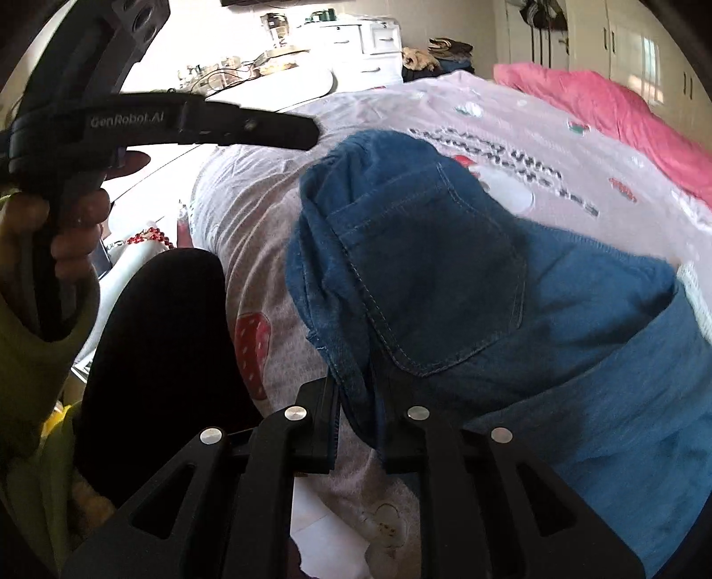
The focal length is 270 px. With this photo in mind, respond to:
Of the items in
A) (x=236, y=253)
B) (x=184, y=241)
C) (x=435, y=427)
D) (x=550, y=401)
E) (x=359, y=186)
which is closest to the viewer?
(x=435, y=427)

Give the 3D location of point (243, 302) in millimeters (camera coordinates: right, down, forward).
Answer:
(-80, 7, 186)

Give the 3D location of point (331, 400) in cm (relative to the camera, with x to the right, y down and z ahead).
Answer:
(-0.7, 3.5, 8.4)

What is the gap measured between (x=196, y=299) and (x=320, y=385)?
0.508 feet

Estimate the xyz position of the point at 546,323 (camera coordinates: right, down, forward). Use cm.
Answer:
(10.1, 1.6, 11.7)

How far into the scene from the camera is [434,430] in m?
0.07

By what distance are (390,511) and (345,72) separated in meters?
1.57

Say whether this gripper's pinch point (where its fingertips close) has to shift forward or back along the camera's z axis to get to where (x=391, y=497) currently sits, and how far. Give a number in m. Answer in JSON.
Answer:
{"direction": "back", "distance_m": 0.026}

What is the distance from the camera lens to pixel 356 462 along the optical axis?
0.384 feet

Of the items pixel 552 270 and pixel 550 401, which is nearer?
pixel 550 401

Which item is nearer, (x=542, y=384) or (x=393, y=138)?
(x=542, y=384)

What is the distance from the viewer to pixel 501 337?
0.386 ft

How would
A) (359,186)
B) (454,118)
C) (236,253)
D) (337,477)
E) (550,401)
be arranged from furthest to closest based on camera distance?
(454,118), (236,253), (359,186), (337,477), (550,401)

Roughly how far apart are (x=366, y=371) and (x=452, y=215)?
0.329 ft

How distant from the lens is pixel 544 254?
14.0 centimetres

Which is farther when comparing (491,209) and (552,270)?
(491,209)

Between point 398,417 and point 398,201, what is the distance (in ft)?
0.36

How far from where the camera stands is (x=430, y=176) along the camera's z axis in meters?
0.15

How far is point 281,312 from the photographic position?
0.18 m

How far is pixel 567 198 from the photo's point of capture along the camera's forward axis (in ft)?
0.68

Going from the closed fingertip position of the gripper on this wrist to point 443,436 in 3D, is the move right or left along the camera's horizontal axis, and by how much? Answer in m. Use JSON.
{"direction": "right", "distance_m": 0.023}

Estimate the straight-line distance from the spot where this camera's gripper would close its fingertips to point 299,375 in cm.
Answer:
4.1

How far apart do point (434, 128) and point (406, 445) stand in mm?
402

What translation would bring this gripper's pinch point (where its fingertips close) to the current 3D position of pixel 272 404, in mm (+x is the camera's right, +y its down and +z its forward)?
(-51, 32, 24)

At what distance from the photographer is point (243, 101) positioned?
0.88m

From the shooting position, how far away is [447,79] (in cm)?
57.8

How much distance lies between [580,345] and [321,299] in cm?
13.5
